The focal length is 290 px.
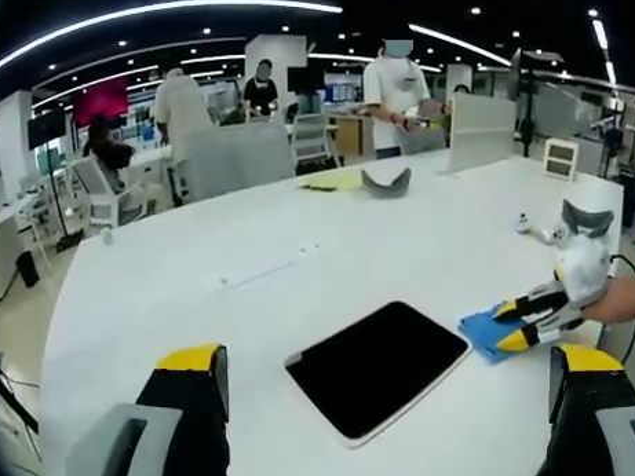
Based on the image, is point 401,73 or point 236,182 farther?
point 401,73

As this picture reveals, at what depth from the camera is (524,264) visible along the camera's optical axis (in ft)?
1.711

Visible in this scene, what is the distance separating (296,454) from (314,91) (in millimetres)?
4335

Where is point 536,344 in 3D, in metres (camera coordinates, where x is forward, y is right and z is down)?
(0.334, 0.324, 0.175)

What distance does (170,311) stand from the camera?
51.0 centimetres

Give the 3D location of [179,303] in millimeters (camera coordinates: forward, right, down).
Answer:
(534, -283, 131)

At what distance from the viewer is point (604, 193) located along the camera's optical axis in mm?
872

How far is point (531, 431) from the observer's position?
22.2 centimetres

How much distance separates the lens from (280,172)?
129.3cm

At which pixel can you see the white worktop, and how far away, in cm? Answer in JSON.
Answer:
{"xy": [283, 256], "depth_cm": 66.6}

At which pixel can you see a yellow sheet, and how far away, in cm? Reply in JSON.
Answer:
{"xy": [334, 179], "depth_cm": 118.9}

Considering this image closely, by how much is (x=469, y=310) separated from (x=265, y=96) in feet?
13.911

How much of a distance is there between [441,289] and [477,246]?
201mm

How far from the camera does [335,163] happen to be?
138.31 inches

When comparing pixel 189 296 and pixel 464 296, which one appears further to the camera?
pixel 189 296

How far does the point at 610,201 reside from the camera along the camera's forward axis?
78.0 cm

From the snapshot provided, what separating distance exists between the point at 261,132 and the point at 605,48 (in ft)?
19.199

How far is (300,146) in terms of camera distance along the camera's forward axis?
3129 mm

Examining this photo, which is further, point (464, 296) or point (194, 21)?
point (194, 21)
